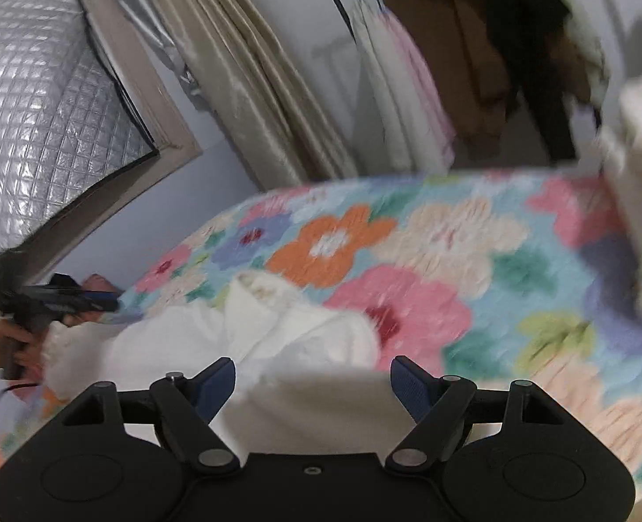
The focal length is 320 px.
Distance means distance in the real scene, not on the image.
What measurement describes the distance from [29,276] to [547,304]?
4.036 feet

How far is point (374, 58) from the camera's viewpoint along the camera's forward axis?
0.604m

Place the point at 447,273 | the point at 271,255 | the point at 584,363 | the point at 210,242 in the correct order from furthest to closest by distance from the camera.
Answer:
1. the point at 210,242
2. the point at 271,255
3. the point at 447,273
4. the point at 584,363

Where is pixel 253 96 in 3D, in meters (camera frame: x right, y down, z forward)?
(-0.216, -0.547, 0.986)

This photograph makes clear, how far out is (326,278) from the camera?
1.228 ft

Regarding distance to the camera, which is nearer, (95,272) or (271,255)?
(271,255)

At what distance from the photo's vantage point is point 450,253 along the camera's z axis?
1.033 feet

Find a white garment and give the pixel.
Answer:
[247,335]

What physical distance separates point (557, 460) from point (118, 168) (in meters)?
1.169

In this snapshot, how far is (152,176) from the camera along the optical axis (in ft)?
3.486

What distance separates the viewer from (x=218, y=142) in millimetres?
1253

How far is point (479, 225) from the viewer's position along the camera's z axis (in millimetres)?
331

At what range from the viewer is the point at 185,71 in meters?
0.999

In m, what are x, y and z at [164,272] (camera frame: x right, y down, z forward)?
(-0.334, 0.019, 0.654)

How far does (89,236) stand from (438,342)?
1.099m

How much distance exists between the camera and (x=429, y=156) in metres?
0.660

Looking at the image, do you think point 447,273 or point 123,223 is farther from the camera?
point 123,223

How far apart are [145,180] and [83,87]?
17.34 inches
